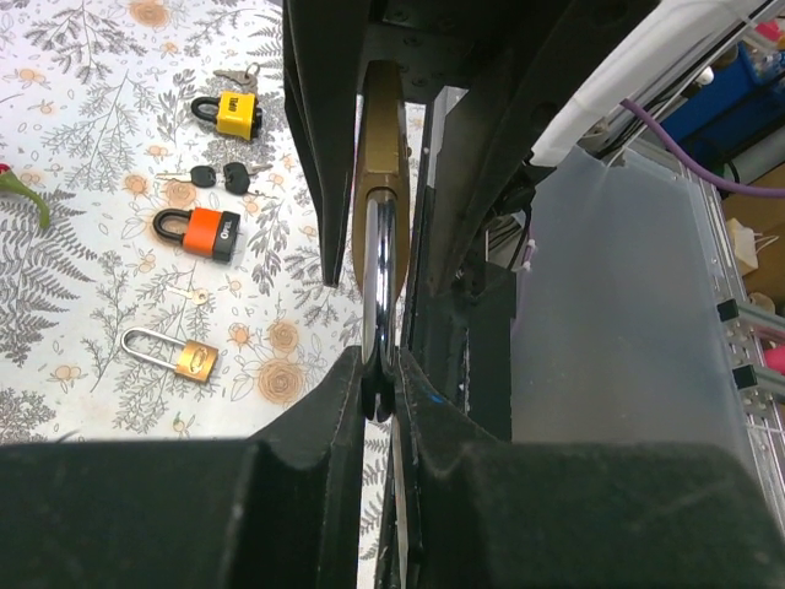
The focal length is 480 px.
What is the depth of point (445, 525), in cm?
5.1
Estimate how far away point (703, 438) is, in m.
0.60
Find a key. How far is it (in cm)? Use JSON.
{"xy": [200, 177], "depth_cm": 46.7}
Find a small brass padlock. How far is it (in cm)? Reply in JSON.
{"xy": [198, 358], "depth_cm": 39.0}
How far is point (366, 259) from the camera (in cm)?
12.7
